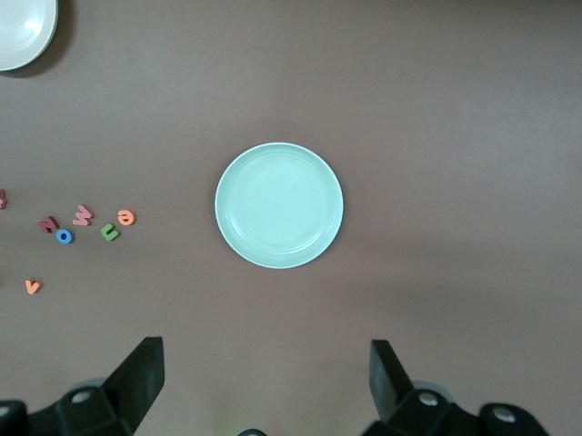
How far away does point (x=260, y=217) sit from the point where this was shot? approximately 57.0 cm
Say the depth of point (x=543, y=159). approximately 54.4 cm
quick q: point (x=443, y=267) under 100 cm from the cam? yep
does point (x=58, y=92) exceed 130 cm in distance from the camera nope
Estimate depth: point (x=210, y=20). approximately 51.5 cm
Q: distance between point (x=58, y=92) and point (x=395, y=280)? approximately 61.6 cm
